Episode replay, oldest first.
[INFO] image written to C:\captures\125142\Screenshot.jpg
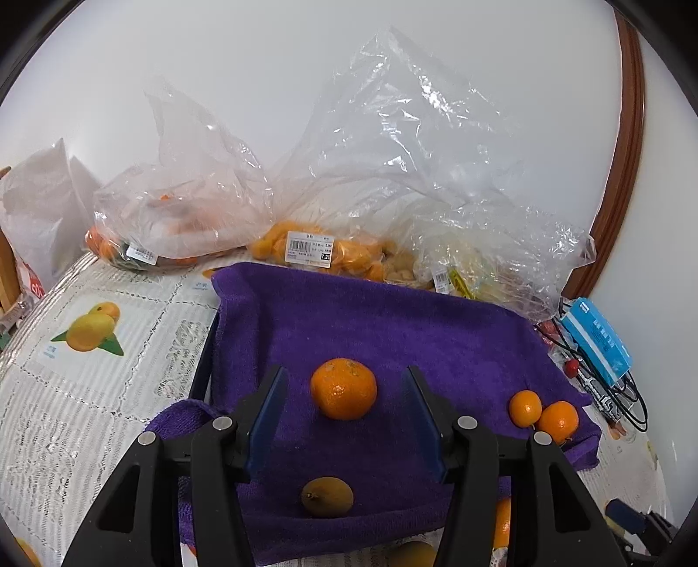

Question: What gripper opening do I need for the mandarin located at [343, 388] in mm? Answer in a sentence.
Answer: I'd say 42 millimeters.

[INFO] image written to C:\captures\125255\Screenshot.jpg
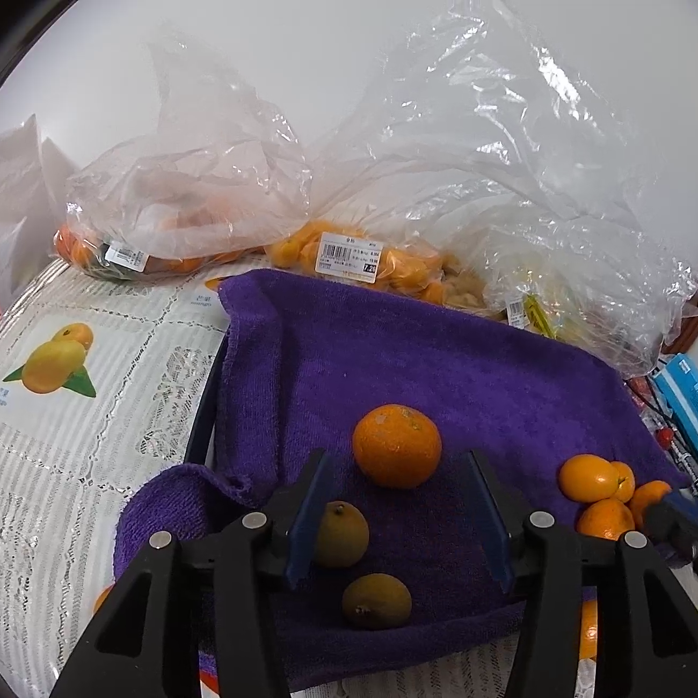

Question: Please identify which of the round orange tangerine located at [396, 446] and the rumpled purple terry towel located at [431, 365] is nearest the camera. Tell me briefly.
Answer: Closer: the round orange tangerine

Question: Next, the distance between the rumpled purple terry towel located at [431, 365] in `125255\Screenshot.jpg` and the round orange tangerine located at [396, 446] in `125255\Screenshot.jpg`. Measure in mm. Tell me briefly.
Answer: Looks like 107 millimeters.

